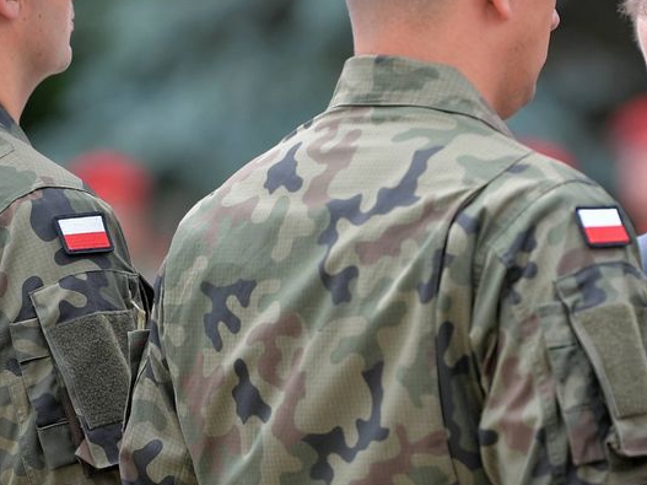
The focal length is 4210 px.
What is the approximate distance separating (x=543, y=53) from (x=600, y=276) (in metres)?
0.86

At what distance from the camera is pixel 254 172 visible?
6125mm

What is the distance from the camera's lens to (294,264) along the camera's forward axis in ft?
19.2

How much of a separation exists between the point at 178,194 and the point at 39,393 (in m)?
15.5

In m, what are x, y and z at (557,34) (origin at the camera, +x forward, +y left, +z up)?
(21.10, -1.18, 1.04)

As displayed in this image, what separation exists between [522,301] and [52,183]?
1205 mm

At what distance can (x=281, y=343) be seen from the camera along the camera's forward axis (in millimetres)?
5837

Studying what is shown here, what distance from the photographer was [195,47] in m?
22.1

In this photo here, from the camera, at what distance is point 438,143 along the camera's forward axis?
588 centimetres

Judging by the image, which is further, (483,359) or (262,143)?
(262,143)

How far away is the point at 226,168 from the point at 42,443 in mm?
14951

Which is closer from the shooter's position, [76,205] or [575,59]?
[76,205]

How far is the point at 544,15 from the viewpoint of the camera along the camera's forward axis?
6.25 metres

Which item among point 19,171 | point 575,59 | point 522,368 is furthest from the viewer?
point 575,59

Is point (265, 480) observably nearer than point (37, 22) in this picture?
Yes

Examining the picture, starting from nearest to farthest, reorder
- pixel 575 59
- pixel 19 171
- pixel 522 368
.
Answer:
pixel 522 368
pixel 19 171
pixel 575 59

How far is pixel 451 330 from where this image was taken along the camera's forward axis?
562 centimetres

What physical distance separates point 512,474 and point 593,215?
0.39m

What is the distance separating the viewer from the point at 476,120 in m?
6.03

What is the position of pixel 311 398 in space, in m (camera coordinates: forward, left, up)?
(5.76, 0.02, -0.21)

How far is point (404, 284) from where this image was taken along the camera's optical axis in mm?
5654

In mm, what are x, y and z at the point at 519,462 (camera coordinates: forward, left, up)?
(5448, -254, -284)

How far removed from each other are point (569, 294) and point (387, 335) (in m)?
0.31
